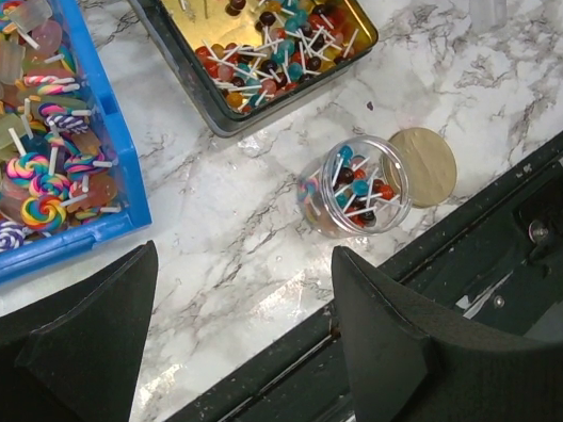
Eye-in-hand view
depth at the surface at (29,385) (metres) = 0.067
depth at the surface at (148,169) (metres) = 0.343
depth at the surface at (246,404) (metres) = 0.346
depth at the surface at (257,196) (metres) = 0.373
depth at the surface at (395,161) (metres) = 0.366
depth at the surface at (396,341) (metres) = 0.081
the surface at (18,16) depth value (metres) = 0.254
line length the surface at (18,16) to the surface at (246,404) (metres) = 0.329
